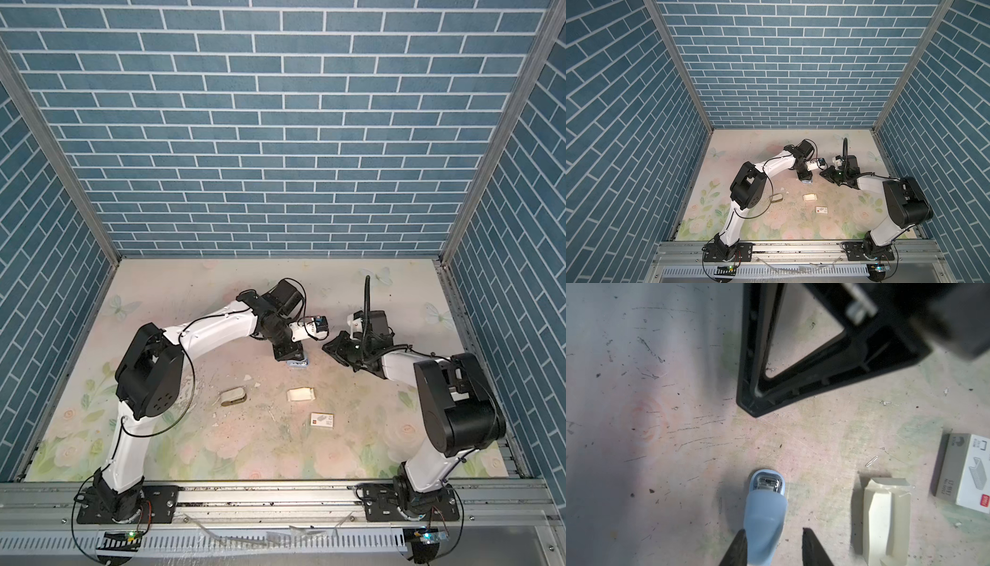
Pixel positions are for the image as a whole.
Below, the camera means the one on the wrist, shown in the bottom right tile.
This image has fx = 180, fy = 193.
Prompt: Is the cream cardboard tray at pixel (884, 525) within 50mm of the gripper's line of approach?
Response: no

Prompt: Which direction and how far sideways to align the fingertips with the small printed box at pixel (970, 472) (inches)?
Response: right: 6.2in

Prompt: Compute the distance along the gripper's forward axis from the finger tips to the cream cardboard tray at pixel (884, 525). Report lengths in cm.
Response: 4.2cm

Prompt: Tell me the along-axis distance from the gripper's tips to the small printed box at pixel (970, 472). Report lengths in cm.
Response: 5.1cm

